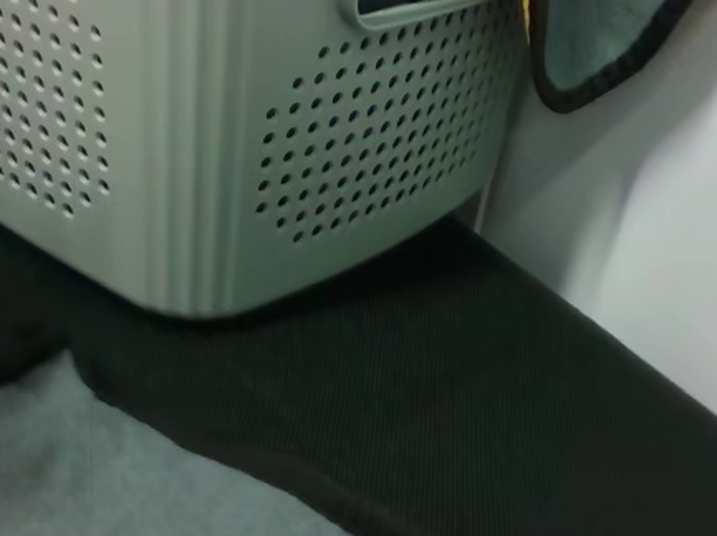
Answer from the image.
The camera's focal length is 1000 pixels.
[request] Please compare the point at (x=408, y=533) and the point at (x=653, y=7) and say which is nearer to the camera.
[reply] The point at (x=408, y=533).
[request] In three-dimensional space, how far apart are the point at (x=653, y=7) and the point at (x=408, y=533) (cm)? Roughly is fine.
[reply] 22 centimetres.
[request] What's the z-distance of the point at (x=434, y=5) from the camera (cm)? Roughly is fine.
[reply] 38 centimetres.
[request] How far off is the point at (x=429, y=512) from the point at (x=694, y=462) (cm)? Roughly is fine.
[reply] 11 centimetres.
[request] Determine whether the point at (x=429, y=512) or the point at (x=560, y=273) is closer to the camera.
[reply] The point at (x=429, y=512).
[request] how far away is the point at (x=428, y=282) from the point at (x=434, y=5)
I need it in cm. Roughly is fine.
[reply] 13 centimetres.
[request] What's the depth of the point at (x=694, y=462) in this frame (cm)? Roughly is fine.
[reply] 38 centimetres.
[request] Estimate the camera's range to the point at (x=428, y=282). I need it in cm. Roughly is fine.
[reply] 46 centimetres.
